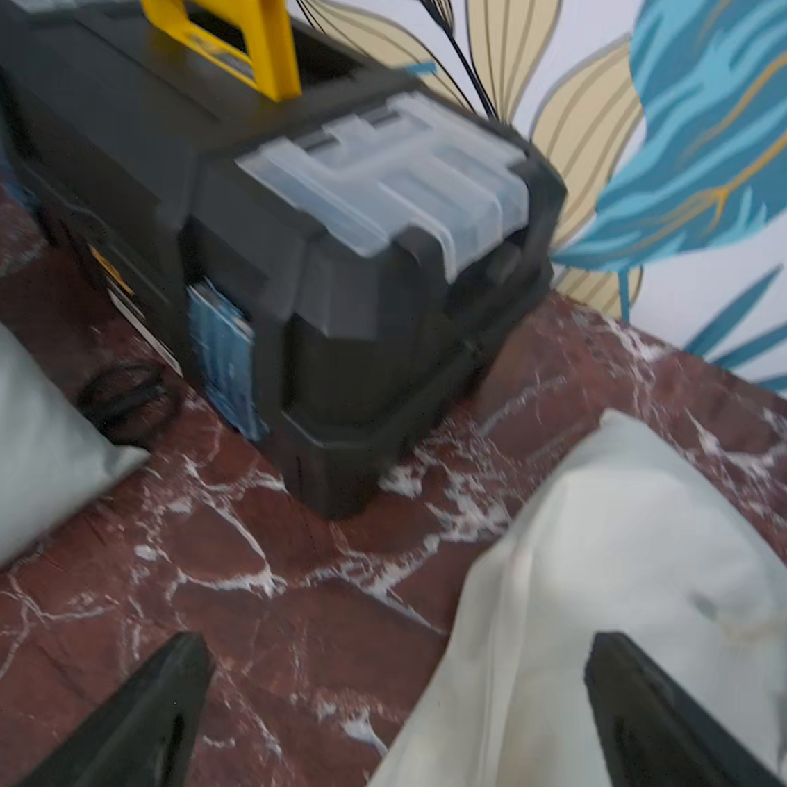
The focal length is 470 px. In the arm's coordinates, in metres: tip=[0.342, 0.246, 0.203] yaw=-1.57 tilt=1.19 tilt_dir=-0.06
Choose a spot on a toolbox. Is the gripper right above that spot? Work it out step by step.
Toolbox: pixel (312, 226)
Where the gripper would land: (343, 761)
Offset right in the image ~ -0.036 m
Offset up in the image ~ 0.146 m
Image right, in the arm's axes = (cos(yaw), sin(yaw)) = (cos(-1.57), sin(-1.57)) = (0.001, -1.000)
Image up, in the arm's axes = (-sin(yaw), cos(yaw)) = (1.000, 0.001)
Move = offset right * image right + offset up * image up = -0.036 * (0.001, -1.000) + 0.146 * (1.000, 0.001) = (0.146, 0.036) m
New position = tip + move = (0.342, 0.246) + (0.146, 0.036) = (0.488, 0.282) m
Length of the move = sqrt(0.146**2 + 0.036**2) = 0.150 m
Lined up (within 0.02 m)? 0.150 >= 0.02, so no
